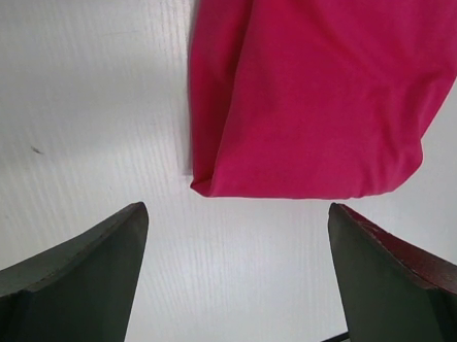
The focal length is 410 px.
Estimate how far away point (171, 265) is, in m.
0.322
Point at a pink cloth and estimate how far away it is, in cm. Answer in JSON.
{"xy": [333, 30], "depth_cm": 23.6}
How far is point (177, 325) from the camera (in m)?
0.349
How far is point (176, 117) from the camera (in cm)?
27.6
